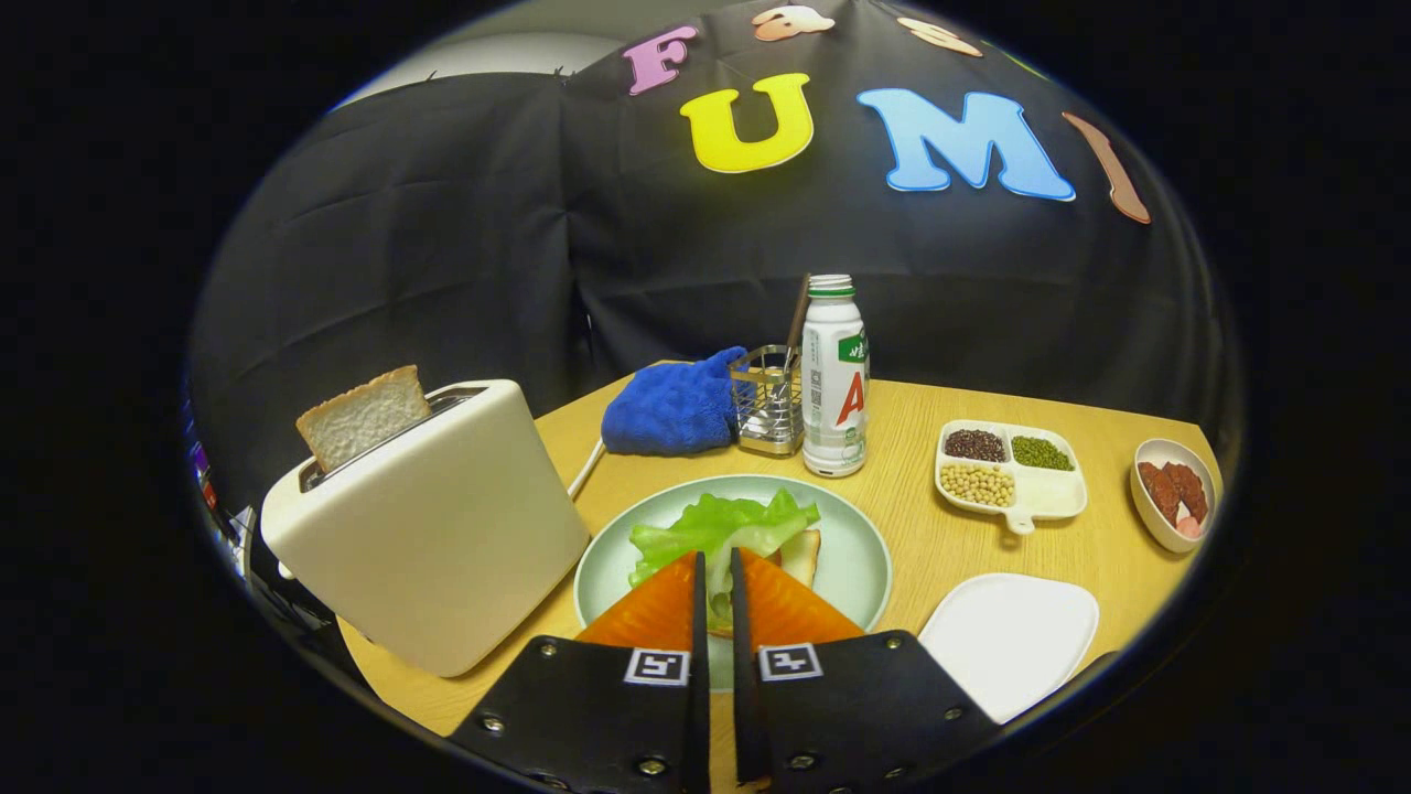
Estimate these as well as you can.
If air were blown at the cream toaster from the photo's middle outward, which way would the cream toaster be pushed, right or left?
Answer: left
If the wrist camera were rolled a full turn about its viewing axis before the shot, which side of the white bottle at pixel (835, 381) would the cream toaster appear on, right or left?
Answer: left
If a lamp at the camera lit two equally pale objects, which would get more light, the cream toaster or the white bottle at pixel (835, 381)?
Answer: the cream toaster
If you slide a sheet of paper up over the printed photo from its bottom edge, which of the cream toaster or the white bottle at pixel (835, 381) gets hidden first?
Answer: the cream toaster
